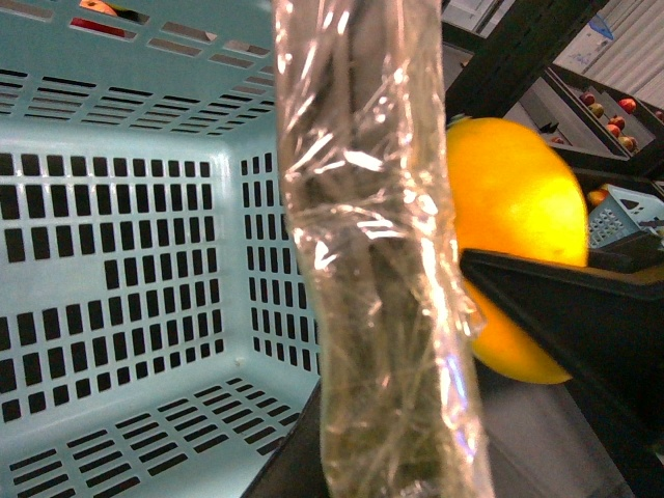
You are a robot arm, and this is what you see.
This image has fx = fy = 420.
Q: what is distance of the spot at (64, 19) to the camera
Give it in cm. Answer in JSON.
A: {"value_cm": 15.2}
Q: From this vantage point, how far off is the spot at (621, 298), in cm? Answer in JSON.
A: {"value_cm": 12.2}
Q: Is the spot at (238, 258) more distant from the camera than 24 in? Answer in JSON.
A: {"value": false}
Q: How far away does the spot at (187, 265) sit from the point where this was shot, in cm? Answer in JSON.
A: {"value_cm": 32.5}
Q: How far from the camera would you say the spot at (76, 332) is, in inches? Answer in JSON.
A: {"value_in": 11.5}
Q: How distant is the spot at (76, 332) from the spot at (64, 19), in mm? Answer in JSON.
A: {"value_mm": 216}
